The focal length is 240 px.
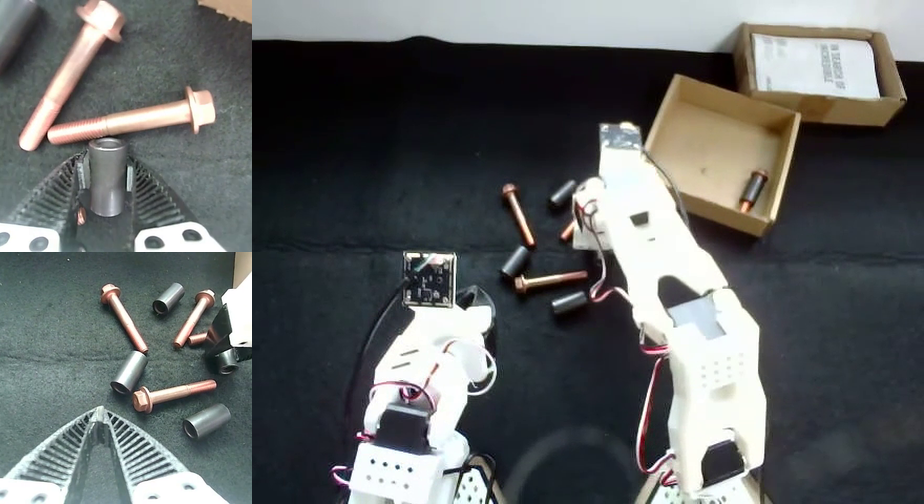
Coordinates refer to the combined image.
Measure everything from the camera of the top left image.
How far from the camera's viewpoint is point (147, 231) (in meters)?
0.08

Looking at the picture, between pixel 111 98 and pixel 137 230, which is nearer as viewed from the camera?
pixel 137 230

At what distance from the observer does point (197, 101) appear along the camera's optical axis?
107mm

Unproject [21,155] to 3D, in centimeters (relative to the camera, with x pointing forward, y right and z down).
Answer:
(12.5, -5.6, 1.6)

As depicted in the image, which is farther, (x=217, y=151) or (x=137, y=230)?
(x=217, y=151)

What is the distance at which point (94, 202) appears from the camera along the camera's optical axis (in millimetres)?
116

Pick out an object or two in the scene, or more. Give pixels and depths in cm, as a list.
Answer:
- sleeve (106, 184): 11.2 cm

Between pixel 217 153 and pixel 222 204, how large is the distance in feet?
0.10

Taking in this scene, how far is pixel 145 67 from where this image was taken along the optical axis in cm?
11.1

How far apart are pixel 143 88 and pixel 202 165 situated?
0.167ft

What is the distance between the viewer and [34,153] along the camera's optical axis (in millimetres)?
124

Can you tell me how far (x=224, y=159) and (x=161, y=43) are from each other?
0.217 feet

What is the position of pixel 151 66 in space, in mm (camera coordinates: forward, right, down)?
(111, 12, -27)

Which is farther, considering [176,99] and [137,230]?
[176,99]

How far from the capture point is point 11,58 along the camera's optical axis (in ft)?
0.35

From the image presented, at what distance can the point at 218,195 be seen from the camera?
132mm

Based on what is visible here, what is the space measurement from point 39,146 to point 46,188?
0.03 metres

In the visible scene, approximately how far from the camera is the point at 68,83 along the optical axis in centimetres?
10.7
